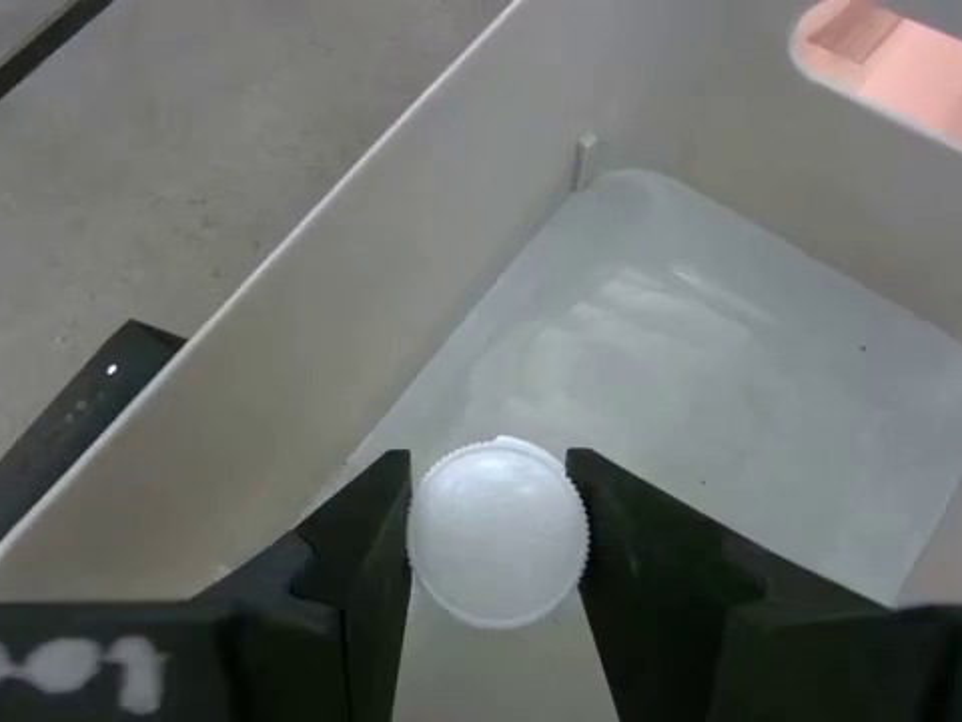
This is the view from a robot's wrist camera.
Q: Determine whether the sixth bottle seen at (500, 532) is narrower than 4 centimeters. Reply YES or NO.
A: YES
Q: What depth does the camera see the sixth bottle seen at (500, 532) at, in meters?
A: That's 0.087 meters.
